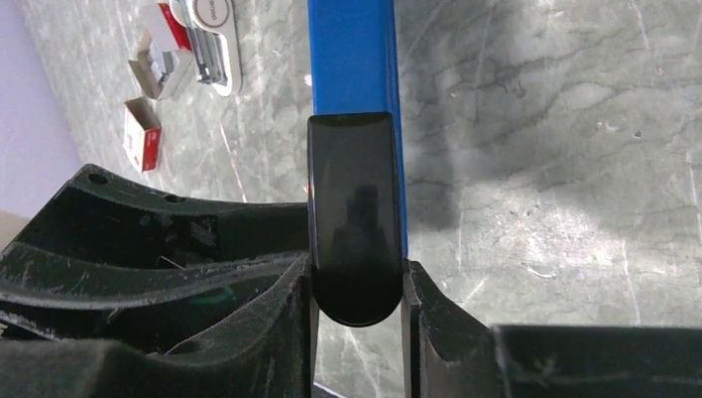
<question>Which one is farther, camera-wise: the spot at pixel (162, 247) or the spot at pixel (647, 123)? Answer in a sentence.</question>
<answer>Between the spot at pixel (162, 247) and the spot at pixel (647, 123), the greater distance from the camera belongs to the spot at pixel (162, 247).</answer>
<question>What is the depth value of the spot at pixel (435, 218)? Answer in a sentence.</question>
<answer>From where the picture was taken, the spot at pixel (435, 218) is about 20.0 cm away.</answer>
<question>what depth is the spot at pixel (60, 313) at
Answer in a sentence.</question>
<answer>In camera coordinates, the spot at pixel (60, 313) has a depth of 14.8 cm.</answer>
